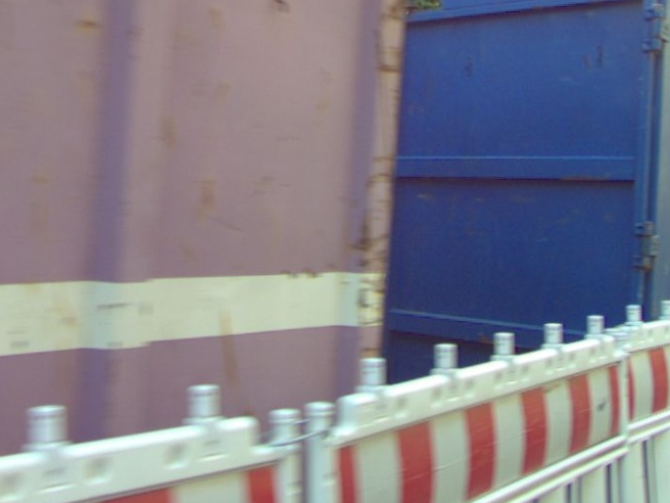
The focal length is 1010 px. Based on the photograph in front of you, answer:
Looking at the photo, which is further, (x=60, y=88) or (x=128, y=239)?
(x=128, y=239)

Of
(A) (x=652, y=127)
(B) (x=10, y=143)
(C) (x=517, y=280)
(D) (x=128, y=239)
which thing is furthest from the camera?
(C) (x=517, y=280)

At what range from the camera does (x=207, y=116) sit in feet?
8.41

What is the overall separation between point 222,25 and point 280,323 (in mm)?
3456

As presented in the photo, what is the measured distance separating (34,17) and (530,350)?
3.54m

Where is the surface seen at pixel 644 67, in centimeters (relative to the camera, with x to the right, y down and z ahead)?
(128, -76, 480)

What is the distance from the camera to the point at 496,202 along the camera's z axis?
5189 millimetres

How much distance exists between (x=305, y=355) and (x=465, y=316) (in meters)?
1.00

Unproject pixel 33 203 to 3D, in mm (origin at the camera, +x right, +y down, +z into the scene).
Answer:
(-655, -100, 2152)

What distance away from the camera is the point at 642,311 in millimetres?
4810

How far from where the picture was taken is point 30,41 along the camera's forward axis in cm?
204

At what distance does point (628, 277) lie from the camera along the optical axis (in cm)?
487

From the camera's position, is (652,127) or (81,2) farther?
(652,127)

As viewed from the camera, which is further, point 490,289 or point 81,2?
point 490,289

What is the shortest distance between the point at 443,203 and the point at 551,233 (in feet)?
1.81

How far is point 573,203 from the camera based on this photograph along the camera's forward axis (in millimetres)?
4977

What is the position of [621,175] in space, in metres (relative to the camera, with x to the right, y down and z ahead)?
(1.20, -0.33, 4.88)

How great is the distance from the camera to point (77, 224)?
7.47ft

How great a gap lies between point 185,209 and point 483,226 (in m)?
2.88

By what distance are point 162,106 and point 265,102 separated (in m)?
0.35

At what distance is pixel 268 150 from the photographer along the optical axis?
9.10 ft

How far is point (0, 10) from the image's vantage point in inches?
75.8

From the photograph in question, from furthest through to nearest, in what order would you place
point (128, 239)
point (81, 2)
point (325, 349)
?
point (325, 349)
point (128, 239)
point (81, 2)
